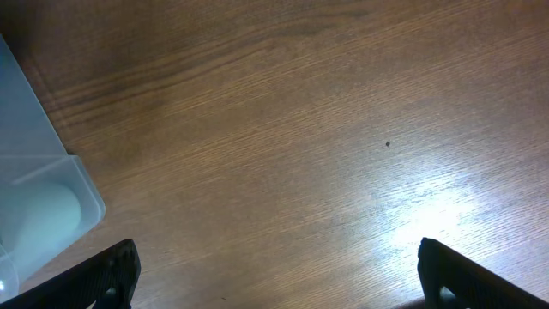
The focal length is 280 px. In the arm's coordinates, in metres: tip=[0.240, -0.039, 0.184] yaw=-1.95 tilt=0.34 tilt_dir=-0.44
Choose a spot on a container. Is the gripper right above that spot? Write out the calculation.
Container: at (52, 205)
Where the gripper would land: (268, 171)
Gap right in the image ≈ -0.224 m
Gap up in the image ≈ -0.038 m
Image right, in the arm's axes = (cos(yaw), sin(yaw)) = (cos(-1.95), sin(-1.95)) = (-0.370, -0.929)
Image up, in the arm's axes = (-sin(yaw), cos(yaw)) = (0.929, -0.370)
Move = gap right * image right + gap up * image up = -0.224 * (-0.370, -0.929) + (-0.038) * (0.929, -0.370) = (0.048, 0.222) m
Target = tip + move = (0.240, -0.039) + (0.048, 0.222) = (0.288, 0.183) m
Distance to move = sqrt(0.048^2 + 0.222^2) = 0.227 m
Lined up (within 0.02 m)? 0.227 >= 0.02, so no
